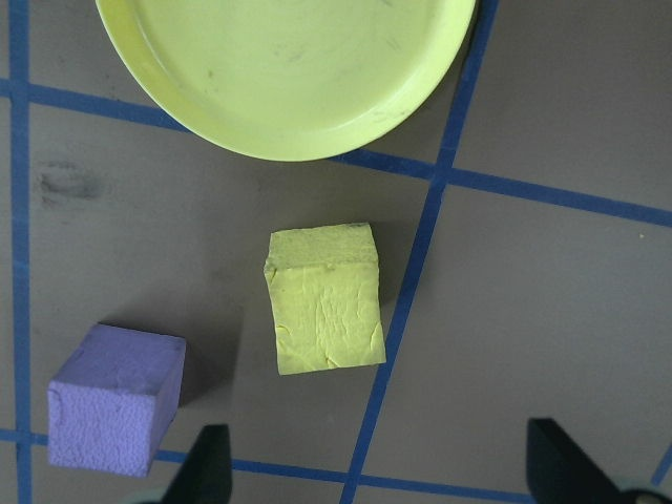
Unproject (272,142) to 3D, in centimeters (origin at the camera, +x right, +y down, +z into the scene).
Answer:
(-3.6, -5.9, 26.2)

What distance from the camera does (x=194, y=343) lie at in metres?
0.319

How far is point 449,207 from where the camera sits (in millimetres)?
293

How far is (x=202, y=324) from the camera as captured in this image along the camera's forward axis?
0.314 meters

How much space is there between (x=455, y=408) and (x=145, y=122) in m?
0.277

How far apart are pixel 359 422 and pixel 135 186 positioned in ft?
0.717

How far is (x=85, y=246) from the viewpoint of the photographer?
29.1cm

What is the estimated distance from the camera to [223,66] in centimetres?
25.7

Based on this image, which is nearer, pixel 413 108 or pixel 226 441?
pixel 226 441

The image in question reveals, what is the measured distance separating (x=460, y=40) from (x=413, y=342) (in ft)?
0.614

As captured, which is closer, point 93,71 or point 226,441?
point 226,441

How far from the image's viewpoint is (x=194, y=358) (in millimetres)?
323

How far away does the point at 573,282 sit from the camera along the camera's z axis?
1.035 ft

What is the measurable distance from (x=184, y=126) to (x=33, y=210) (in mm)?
104

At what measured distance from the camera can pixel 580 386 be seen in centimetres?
34.6

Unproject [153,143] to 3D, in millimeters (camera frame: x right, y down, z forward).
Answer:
(-104, -61, 272)

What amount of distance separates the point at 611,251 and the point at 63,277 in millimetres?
344

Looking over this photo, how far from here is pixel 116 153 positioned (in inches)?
10.75

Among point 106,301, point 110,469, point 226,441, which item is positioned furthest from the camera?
point 106,301

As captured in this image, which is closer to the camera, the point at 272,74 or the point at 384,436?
the point at 272,74

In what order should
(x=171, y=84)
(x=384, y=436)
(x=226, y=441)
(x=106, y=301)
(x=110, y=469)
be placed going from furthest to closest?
(x=384, y=436), (x=106, y=301), (x=110, y=469), (x=171, y=84), (x=226, y=441)

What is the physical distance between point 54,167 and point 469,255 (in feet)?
0.822

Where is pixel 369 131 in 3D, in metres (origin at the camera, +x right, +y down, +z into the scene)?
(0.016, -0.064, 0.260)
